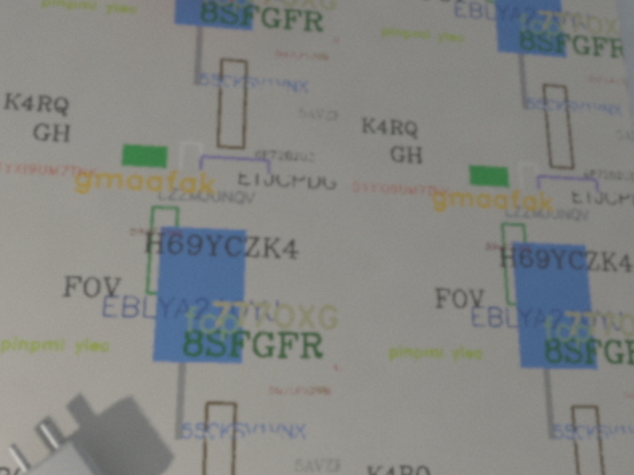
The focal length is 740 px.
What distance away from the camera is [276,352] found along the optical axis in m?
0.434

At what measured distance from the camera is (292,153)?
475 mm

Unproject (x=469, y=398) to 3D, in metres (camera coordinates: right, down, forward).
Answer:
(0.092, 0.097, 0.439)

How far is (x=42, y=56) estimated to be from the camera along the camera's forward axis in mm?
474

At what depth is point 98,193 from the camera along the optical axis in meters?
0.451

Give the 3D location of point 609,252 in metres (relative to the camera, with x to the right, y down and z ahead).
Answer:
(0.192, 0.010, 0.481)

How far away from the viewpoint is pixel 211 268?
1.459 feet

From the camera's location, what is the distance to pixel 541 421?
1.444 ft

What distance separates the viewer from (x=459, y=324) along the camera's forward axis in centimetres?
45.3

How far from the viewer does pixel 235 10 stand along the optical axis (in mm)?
502

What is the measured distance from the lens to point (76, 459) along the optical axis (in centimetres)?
38.6
